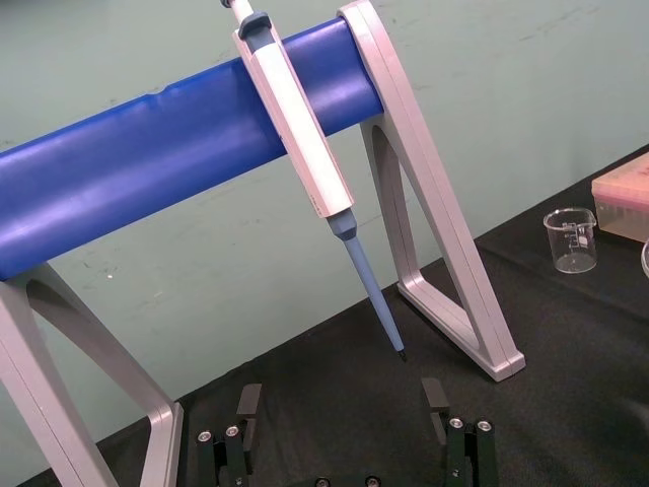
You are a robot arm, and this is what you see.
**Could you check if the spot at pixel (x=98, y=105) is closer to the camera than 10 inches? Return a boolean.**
False

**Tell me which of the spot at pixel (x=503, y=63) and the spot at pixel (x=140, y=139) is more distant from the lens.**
The spot at pixel (x=503, y=63).

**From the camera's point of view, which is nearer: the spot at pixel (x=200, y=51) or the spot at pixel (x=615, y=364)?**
The spot at pixel (x=615, y=364).

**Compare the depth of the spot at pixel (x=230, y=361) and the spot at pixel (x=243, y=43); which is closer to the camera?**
The spot at pixel (x=243, y=43).

